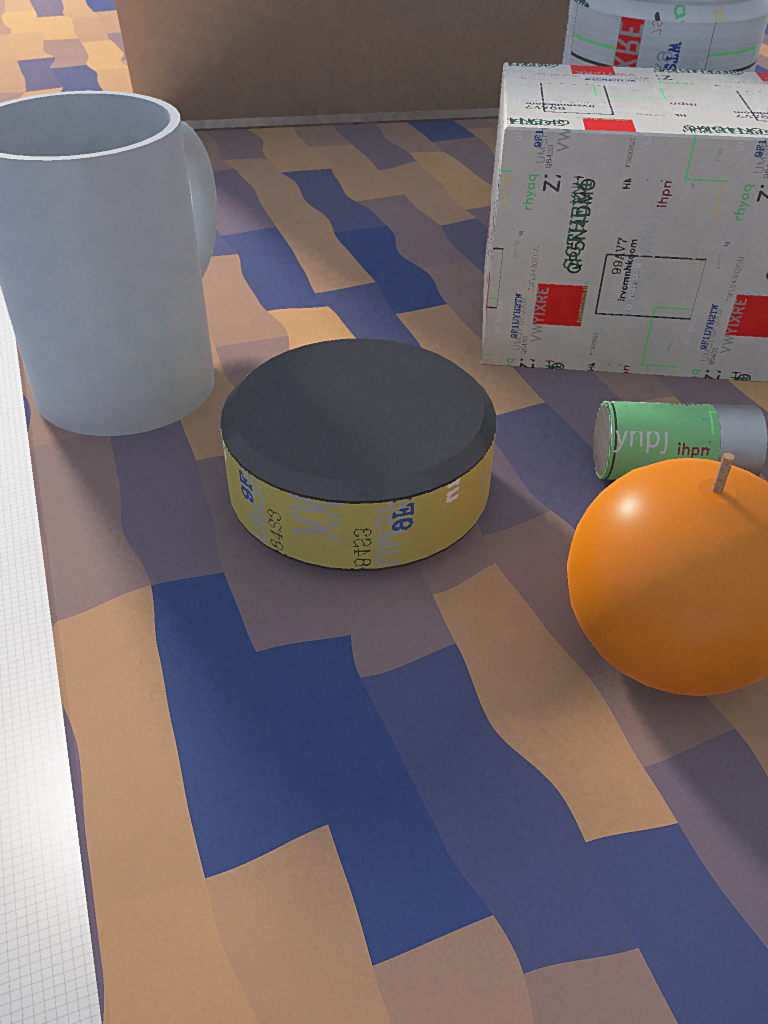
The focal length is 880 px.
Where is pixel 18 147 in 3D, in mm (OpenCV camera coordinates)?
(-124, -124, 297)

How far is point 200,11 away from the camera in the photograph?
19.52 inches

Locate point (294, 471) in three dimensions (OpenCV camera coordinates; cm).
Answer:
(-2.5, -1.1, 24.3)

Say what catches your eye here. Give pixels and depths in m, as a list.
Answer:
- can (358, 453): 0.249 m
- battery (676, 435): 0.279 m

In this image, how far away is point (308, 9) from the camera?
0.504 metres

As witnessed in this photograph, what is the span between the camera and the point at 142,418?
311mm

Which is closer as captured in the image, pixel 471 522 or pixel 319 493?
pixel 319 493

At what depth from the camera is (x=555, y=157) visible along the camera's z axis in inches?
11.66

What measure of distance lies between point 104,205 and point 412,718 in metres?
0.174

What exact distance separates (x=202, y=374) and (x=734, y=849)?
0.231 metres

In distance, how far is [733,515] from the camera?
0.200 metres

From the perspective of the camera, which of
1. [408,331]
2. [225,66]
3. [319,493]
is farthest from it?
[225,66]

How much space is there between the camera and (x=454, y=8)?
1.697 ft

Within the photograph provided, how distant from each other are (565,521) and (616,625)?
0.078 m

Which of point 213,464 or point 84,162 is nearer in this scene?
point 84,162

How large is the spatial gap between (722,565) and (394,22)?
1.474ft

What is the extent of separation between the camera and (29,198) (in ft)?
0.843

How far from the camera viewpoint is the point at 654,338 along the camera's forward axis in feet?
1.103
